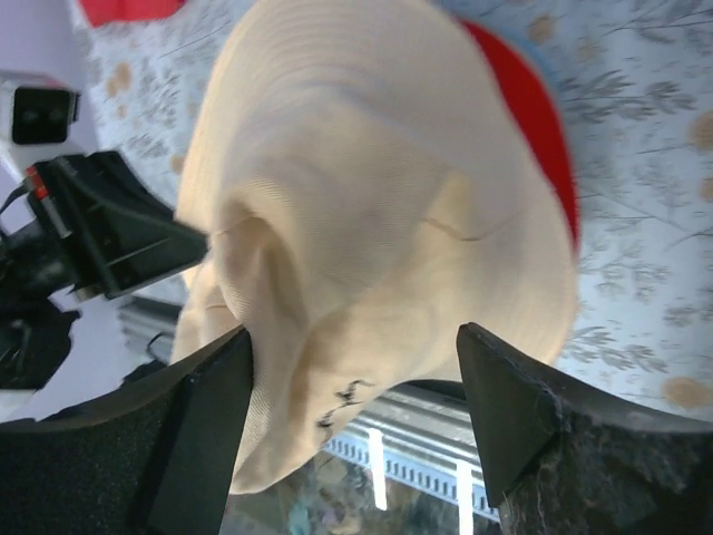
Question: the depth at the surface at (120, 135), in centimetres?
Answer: 68.7 cm

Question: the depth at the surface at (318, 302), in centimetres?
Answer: 16.0 cm

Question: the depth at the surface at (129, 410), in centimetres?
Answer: 7.4 cm

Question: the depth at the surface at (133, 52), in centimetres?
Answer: 61.5 cm

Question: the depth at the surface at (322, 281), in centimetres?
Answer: 15.7 cm

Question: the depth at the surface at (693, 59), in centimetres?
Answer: 29.1 cm

